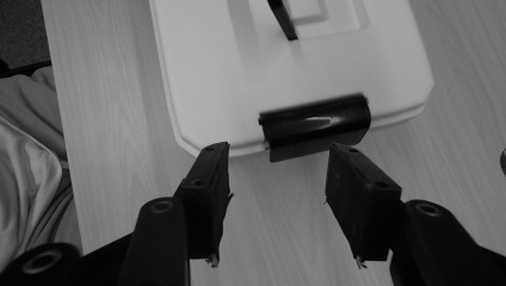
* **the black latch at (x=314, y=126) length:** 0.068 m.
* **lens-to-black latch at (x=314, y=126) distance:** 0.163 m.
